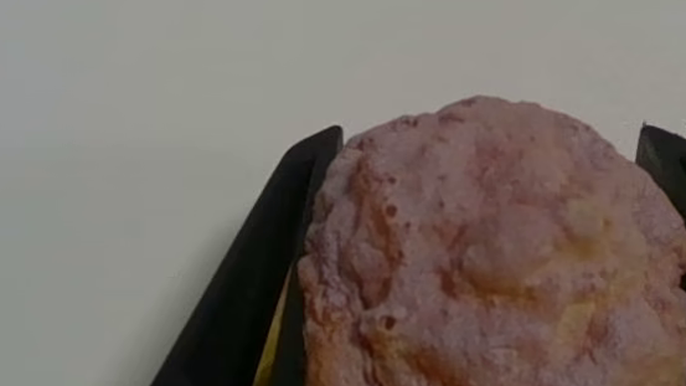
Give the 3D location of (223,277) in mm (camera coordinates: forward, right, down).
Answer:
(103, -15, 11)

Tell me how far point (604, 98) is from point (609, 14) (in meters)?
0.02

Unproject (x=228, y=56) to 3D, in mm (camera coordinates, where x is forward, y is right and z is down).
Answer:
(160, -22, -27)

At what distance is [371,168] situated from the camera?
0.10 metres

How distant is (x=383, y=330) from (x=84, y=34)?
104mm

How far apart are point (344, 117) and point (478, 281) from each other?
7.0 centimetres

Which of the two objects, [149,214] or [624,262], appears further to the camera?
[149,214]

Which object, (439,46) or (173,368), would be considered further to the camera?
(439,46)

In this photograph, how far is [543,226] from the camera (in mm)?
91

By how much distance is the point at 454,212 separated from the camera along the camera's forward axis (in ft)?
0.31

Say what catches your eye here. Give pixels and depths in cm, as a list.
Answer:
- bun (495,330): 8.6 cm

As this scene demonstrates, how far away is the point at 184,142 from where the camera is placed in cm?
15.3

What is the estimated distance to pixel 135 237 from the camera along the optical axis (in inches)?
5.74

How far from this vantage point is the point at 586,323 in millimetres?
88

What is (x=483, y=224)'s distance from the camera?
0.09 meters

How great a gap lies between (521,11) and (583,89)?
0.070 feet

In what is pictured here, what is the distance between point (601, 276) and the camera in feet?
0.29

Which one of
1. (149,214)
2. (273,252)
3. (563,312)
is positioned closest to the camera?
(563,312)
